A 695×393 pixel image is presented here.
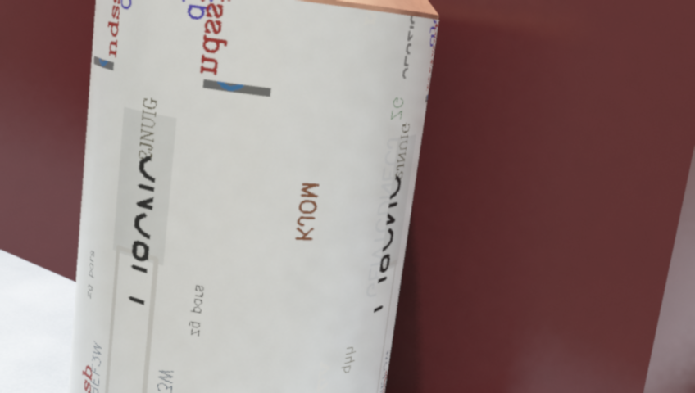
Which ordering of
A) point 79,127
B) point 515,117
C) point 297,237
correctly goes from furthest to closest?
point 79,127 → point 515,117 → point 297,237

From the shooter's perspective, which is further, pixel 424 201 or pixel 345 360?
pixel 424 201

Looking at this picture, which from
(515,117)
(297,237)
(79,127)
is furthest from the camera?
(79,127)

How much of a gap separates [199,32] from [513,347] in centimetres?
10.8

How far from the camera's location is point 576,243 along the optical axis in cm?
20.5

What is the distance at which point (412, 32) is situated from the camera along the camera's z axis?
0.587 feet

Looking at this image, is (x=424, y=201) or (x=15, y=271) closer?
(x=424, y=201)

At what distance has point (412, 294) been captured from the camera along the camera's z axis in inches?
9.17

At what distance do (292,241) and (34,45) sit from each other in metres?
0.186

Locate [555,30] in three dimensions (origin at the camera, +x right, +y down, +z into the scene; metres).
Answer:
(0.047, -0.038, 0.204)

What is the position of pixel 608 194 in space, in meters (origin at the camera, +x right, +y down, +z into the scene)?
(0.058, 0.000, 0.200)

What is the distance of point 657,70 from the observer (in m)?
0.191

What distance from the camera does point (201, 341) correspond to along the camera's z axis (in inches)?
6.91

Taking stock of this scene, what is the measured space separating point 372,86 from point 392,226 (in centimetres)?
3.2

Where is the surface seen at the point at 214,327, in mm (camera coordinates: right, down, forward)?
(-26, 25, 175)

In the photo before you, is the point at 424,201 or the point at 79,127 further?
the point at 79,127

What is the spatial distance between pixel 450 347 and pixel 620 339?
4.4cm

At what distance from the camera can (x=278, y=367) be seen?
7.04 inches

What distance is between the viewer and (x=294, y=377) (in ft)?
0.592

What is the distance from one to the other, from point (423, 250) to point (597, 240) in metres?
0.046

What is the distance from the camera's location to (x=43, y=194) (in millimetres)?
322

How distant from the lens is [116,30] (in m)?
0.175
